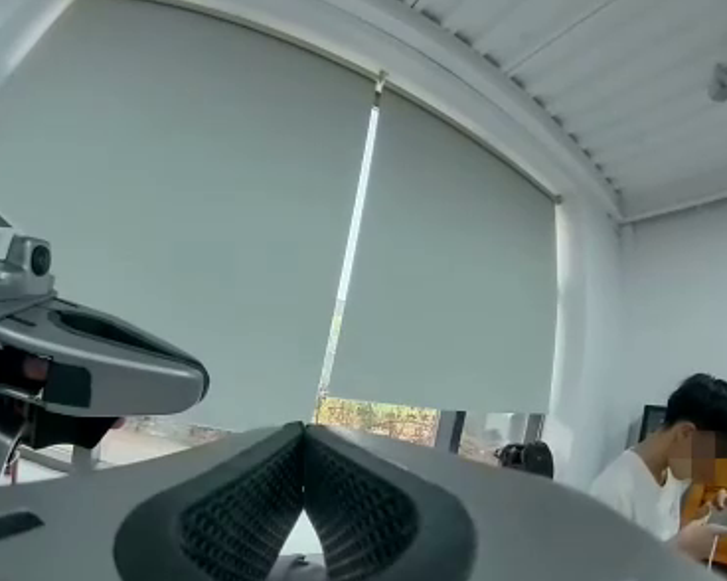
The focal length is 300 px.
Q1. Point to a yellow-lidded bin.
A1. can't see any yellow-lidded bin

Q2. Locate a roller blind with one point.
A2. (261, 240)

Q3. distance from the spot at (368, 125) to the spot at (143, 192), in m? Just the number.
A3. 1.26

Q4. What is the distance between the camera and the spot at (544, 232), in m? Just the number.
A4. 2.47

